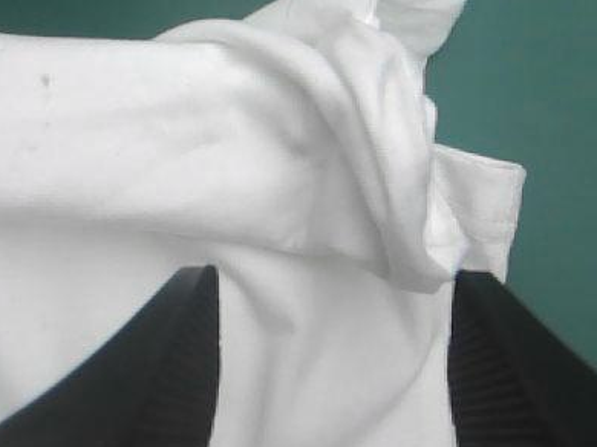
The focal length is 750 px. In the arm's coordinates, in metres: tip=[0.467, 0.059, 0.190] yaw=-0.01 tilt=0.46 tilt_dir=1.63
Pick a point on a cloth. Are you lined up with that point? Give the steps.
Cloth: at (23, 175)
Spot straight below the gripper: (339, 266)
Offset right in the image: about -0.095 m
Offset up in the image: about 0.025 m
Image right, in the arm's axes = (cos(yaw), sin(yaw)) = (cos(-0.01), sin(-0.01)) = (1.000, -0.010)
Image up, in the arm's axes = (-sin(yaw), cos(yaw)) = (0.010, 1.000)
Move = offset right * image right + offset up * image up = -0.095 * (1.000, -0.010) + 0.025 * (0.010, 1.000) = (-0.095, 0.026) m
Goal = tip + move = (0.467, 0.059) + (-0.095, 0.026) = (0.372, 0.085) m
Length of the move = sqrt((-0.095)^2 + 0.026^2) = 0.098 m
Lined up (within 0.02 m)? 0.098 >= 0.02, so no
